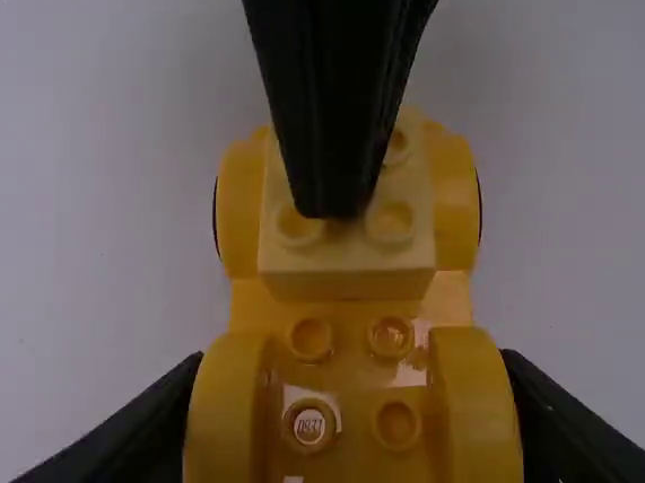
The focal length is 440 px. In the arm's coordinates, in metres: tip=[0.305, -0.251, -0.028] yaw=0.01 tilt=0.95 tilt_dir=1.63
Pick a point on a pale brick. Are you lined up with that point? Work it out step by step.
Pale brick: pixel (348, 271)
Going straight down, the gripper lands at: (354, 376)
Error right in the image ≈ 0.002 m
Error up in the image ≈ 0.014 m
Image right, in the arm's axes = (cos(yaw), sin(yaw)) = (cos(0.01), sin(0.01)) = (1.000, 0.010)
Image up, in the arm's axes = (-sin(yaw), cos(yaw)) = (-0.010, 1.000)
Move = error right × image right + error up × image up = 0.002 × (1.000, 0.010) + 0.014 × (-0.010, 1.000) = (0.002, 0.014) m
New position = tip + move = (0.305, -0.251) + (0.002, 0.014) = (0.307, -0.237) m
Length of the move = √(0.002² + 0.014²) = 0.014 m
Lined up (within 0.02 m)? 0.014 < 0.02, so yes
